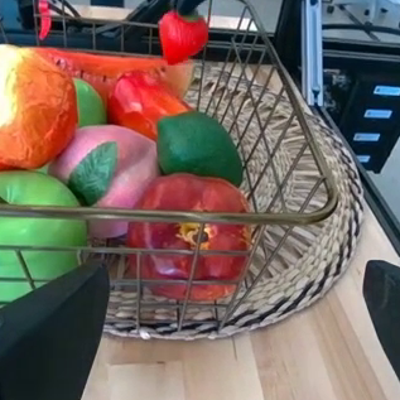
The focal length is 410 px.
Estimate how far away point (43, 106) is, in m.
0.219
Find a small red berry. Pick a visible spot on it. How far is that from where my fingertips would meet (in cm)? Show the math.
Where the fingertips would meet: pixel (239, 276), depth: about 11.0 cm
Small red berry: pixel (182, 32), depth: about 31.7 cm
Ahead = object depth - fingertip depth = 31.7 - 11.0 = 20.7 cm
Right of the fingertips: about -2.5 cm
Down from the fingertips: about -15.4 cm
Distance = sqrt(ahead^2 + right^2 + down^2) = sqrt(20.7^2 + (-2.5)^2 + (-15.4)^2) = 25.9 cm
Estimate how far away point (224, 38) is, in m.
0.576
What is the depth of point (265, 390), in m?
0.239
